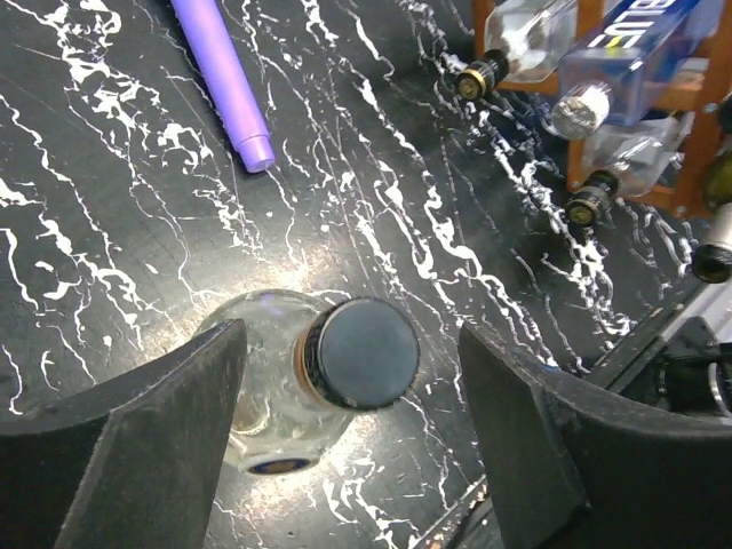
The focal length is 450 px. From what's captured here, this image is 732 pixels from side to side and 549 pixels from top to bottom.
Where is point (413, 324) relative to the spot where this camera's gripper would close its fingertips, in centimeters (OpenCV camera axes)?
(5.1, 2.3, 25.0)

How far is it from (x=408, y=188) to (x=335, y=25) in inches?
7.31

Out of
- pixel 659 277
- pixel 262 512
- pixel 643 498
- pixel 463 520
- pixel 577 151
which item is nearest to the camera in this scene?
pixel 643 498

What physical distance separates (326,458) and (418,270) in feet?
0.591

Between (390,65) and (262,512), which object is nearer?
(262,512)

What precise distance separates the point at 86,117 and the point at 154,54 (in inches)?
3.25

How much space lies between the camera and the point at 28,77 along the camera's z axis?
1.108 feet

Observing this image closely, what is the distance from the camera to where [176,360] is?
103mm

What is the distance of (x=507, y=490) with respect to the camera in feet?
0.344

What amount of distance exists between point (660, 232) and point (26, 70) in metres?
0.669

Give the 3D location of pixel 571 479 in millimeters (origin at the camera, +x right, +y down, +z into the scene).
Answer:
(36, 34, 75)

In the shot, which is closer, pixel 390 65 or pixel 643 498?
pixel 643 498

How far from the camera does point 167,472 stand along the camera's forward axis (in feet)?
0.289

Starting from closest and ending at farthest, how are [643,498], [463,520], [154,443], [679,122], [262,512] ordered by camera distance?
[643,498]
[154,443]
[262,512]
[463,520]
[679,122]

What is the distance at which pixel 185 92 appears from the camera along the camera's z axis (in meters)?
0.379

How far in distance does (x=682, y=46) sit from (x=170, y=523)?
0.477 metres

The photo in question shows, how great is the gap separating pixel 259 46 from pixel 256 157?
0.131 meters

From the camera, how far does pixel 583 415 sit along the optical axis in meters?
0.072

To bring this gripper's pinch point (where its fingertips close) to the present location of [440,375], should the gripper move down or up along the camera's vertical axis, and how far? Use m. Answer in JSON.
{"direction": "down", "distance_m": 0.068}

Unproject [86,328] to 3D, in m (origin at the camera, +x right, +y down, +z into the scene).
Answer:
(-0.189, 0.035, 0.310)

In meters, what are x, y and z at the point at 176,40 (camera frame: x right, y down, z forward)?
(-0.158, -0.208, 0.388)

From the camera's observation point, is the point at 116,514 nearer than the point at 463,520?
Yes

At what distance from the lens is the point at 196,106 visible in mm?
379

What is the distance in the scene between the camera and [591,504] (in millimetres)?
70

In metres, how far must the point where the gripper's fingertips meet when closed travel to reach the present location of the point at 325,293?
0.229

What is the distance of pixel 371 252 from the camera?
40.2 centimetres

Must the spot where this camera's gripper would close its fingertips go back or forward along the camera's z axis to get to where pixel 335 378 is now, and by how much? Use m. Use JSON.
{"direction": "back", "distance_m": 0.044}
